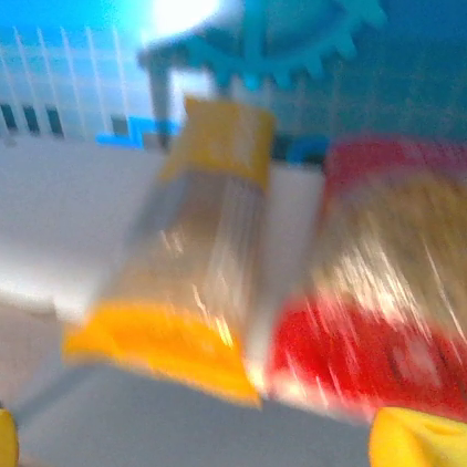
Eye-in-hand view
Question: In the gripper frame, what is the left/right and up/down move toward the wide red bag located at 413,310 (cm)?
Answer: right 9.2 centimeters; down 2.1 centimeters

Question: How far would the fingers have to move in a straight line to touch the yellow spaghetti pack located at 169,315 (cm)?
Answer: approximately 9.9 centimeters

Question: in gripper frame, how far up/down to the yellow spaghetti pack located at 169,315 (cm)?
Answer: down 3.0 centimeters

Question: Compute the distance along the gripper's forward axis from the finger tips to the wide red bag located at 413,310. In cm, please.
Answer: approximately 8.4 centimeters

